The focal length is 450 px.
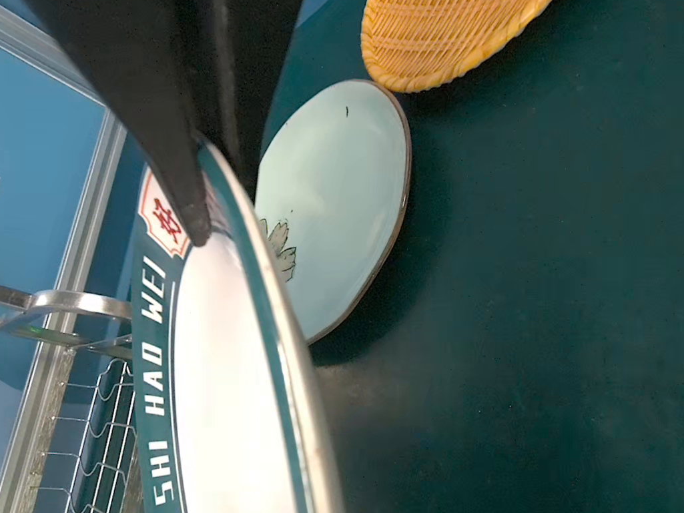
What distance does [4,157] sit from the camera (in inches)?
21.94

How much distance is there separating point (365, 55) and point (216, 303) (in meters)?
0.258

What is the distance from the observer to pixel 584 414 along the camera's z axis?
0.595ft

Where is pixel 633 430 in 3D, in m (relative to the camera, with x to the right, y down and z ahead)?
(0.111, 0.063, 0.168)

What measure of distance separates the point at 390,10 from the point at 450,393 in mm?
267

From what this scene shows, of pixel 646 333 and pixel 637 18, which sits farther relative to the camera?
pixel 637 18

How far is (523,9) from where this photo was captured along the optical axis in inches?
9.99

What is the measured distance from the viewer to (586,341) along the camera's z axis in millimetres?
191

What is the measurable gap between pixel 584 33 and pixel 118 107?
0.817ft

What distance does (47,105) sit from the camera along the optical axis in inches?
23.57

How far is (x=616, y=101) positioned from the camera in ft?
0.721

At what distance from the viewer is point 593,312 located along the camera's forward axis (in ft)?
0.633

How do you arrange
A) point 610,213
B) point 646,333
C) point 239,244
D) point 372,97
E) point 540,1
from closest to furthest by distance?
point 239,244, point 646,333, point 610,213, point 540,1, point 372,97

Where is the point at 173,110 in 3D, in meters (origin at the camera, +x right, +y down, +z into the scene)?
(-0.031, -0.025, 0.084)

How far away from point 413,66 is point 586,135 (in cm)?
13.0

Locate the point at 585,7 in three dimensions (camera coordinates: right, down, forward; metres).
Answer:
(0.130, -0.124, 0.249)

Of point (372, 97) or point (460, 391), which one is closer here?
point (460, 391)

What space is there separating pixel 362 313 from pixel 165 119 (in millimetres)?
215

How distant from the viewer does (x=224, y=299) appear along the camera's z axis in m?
0.150

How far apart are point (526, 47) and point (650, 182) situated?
4.41 inches

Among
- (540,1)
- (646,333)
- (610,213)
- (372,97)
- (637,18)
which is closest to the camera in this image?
(646,333)

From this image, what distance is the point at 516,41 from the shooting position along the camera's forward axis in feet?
0.897

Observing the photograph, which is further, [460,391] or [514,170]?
[514,170]
